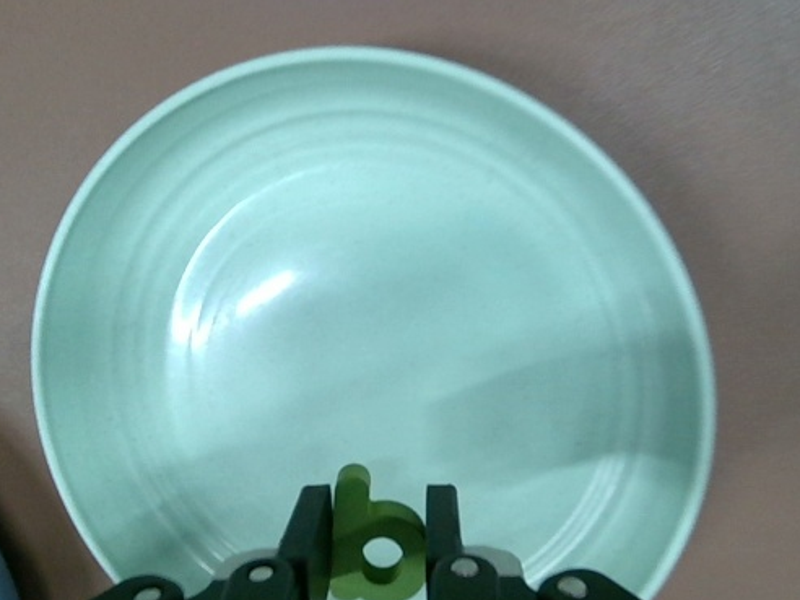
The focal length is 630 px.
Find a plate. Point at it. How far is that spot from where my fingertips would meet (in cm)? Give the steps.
Where the fingertips would meet: at (378, 516), depth ≈ 16.4 cm
Plate: at (348, 252), depth ≈ 19.4 cm
Ahead = object depth - fingertip depth = 19.4 - 16.4 = 3.0 cm
Right of the fingertips ≈ -1.1 cm
Down from the fingertips ≈ -7.0 cm
Distance = sqrt(ahead^2 + right^2 + down^2) = sqrt(3.0^2 + (-1.1)^2 + (-7.0)^2) = 7.7 cm
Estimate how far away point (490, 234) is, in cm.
18.4
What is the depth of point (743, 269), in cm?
18.0
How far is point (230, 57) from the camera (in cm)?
19.5
